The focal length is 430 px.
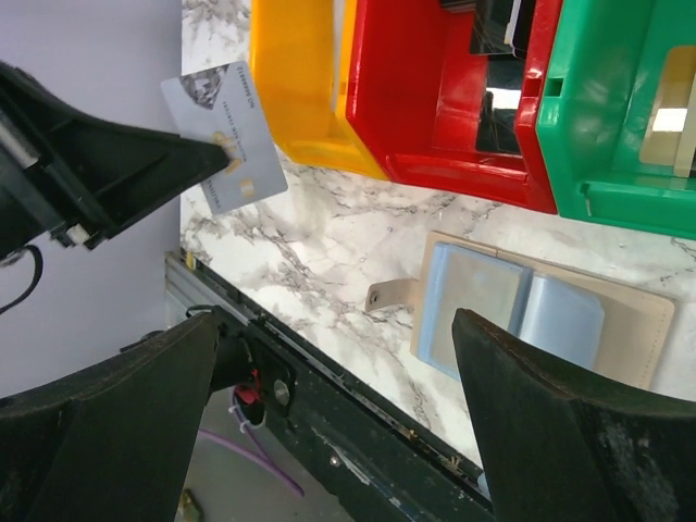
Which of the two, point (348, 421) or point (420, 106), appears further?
point (348, 421)

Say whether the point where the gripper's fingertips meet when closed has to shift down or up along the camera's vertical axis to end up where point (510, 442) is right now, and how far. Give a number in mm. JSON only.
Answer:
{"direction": "down", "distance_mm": 21}

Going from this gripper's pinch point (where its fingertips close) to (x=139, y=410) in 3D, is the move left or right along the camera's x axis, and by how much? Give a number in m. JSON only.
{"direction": "left", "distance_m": 0.040}

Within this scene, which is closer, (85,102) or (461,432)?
(461,432)

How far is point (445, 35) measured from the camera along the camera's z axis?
285 millimetres

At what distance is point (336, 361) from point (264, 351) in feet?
0.407

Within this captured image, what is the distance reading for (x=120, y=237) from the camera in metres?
0.690

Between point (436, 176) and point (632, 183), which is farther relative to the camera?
point (436, 176)

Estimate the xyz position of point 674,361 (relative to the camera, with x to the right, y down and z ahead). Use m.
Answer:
(0.168, 0.051, 0.219)

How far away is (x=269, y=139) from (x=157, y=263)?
1.811 feet

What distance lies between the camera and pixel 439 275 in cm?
31.0

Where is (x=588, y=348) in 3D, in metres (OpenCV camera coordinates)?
(0.137, 0.049, 0.245)

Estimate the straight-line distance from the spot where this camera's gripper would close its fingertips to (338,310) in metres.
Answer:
0.269

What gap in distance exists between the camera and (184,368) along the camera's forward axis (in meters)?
0.118

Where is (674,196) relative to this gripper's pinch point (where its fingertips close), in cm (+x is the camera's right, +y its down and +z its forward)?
(13.9, -4.7, 2.4)

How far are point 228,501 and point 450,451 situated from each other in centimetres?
47.2

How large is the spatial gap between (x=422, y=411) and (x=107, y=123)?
303 millimetres

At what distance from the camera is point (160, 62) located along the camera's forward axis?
0.633 meters

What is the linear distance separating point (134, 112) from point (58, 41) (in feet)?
0.389

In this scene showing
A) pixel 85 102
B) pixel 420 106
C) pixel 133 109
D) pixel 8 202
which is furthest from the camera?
pixel 133 109

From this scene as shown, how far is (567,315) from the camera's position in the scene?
0.827ft

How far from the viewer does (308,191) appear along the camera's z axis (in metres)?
0.428

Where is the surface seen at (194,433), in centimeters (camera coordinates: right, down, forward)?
(-4.6, 5.0, 12.4)

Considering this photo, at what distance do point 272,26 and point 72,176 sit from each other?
0.192 metres

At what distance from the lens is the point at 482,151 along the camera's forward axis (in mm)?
278

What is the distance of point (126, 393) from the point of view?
8.8 cm

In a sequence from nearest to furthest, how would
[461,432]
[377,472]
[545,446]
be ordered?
1. [545,446]
2. [461,432]
3. [377,472]
